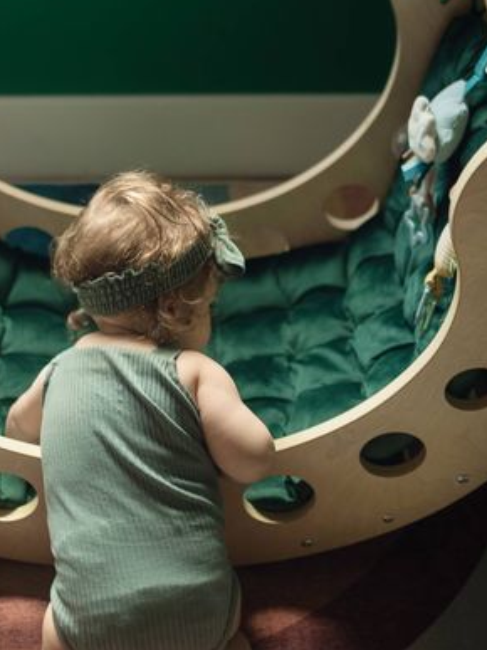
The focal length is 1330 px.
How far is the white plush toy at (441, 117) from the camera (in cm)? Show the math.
Edges: (457, 80), (436, 164)
Real span ≈ 10.6 cm
Apparent span = √((457 − 436)² + (164 − 80)²) = 87 px
Depth = focal length × real span ÷ apparent span = 1330 × 10.6 ÷ 87 = 162.0 cm
